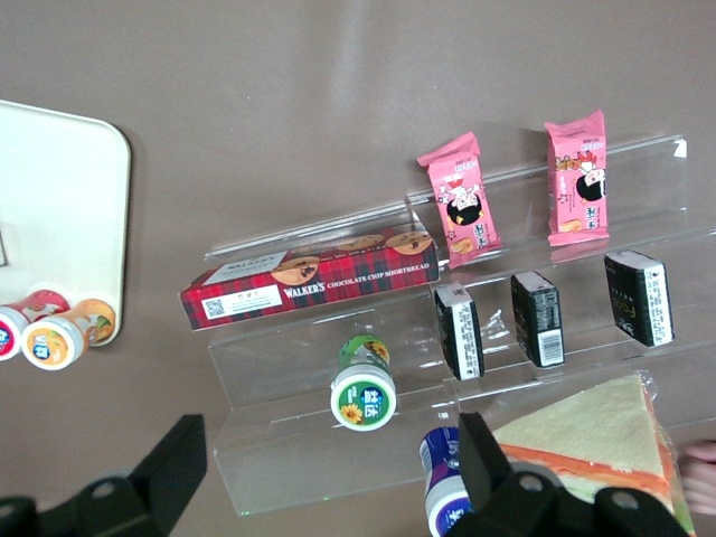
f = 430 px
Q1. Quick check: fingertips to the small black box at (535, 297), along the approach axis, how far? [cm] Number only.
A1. 20.8

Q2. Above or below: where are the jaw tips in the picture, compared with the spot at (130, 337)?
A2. below

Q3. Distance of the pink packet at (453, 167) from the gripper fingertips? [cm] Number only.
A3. 31.2

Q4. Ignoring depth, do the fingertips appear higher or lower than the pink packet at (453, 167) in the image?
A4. lower

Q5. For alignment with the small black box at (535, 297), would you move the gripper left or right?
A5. right

